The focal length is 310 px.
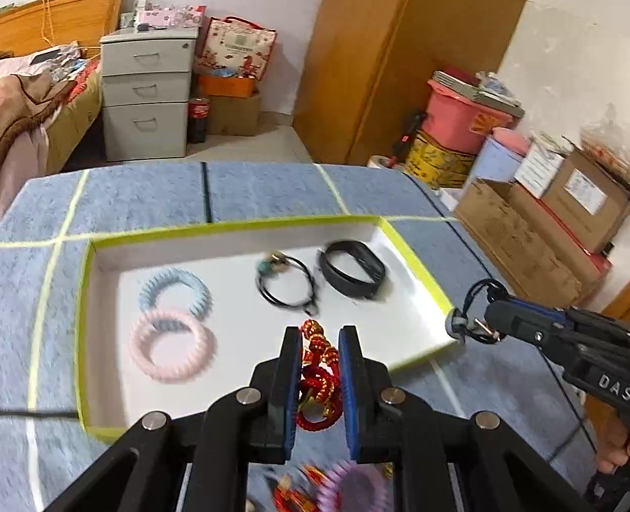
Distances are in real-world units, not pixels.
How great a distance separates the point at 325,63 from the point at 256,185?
1233mm

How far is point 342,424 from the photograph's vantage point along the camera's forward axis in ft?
0.606

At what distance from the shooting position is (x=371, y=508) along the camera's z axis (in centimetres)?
14.3

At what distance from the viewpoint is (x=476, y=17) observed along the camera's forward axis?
0.779m

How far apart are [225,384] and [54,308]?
0.501 feet

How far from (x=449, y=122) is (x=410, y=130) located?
172mm

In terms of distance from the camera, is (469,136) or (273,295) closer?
(273,295)

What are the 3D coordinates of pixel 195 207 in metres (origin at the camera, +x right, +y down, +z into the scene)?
(-0.123, -0.050, 0.301)

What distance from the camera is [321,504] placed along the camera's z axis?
12.9cm

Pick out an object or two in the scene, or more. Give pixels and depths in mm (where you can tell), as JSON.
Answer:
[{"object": "green bead", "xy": [265, 266], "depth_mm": 254}, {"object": "pink spiral coil tie", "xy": [171, 345]}, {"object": "lilac coil tie", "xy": [352, 506]}, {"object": "smooth black band", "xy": [352, 268]}, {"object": "tray", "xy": [417, 262], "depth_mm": 278}]

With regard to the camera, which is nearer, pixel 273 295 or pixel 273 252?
pixel 273 295

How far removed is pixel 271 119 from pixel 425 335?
1758 millimetres

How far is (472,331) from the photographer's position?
0.561ft

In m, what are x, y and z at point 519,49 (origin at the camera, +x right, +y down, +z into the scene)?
(0.829, -0.842, 0.844)

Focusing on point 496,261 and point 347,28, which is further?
point 347,28

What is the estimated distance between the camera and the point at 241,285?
0.812ft

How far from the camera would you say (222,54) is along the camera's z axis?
4.030ft

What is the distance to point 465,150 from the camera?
99.9 cm
